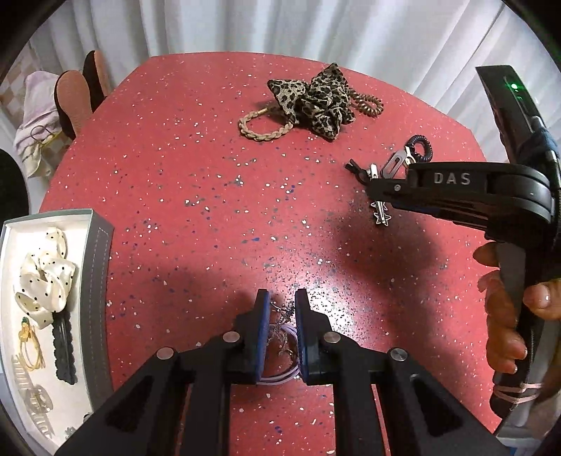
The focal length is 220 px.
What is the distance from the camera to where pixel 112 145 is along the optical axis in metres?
0.177

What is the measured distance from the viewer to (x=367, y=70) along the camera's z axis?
42.3 centimetres

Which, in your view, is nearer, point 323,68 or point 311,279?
point 311,279

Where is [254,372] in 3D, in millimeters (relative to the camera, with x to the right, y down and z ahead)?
(-10, 45, 64)

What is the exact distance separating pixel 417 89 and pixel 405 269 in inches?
23.24

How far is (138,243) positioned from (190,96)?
0.200 meters

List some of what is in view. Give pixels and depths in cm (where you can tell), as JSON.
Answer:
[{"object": "red speckled table", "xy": [210, 210], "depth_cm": 16.9}, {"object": "grey-walled white tray", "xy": [100, 280], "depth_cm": 12.4}, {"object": "star clip", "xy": [382, 214], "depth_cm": 18.7}, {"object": "dotted scrunchie", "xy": [46, 274]}]

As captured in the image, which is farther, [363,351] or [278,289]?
[278,289]

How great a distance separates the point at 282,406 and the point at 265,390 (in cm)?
1.9

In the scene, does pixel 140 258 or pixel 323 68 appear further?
pixel 323 68

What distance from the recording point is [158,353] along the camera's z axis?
0.200 feet

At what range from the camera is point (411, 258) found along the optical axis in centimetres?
18.2

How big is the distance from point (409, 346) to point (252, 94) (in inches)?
12.86

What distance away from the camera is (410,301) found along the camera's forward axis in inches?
6.59

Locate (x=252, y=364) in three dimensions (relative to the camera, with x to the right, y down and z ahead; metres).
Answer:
(-0.011, 0.044, 0.067)

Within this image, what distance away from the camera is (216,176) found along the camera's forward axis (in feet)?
0.590

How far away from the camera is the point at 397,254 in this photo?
7.11 inches

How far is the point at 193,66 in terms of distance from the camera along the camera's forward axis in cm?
24.7
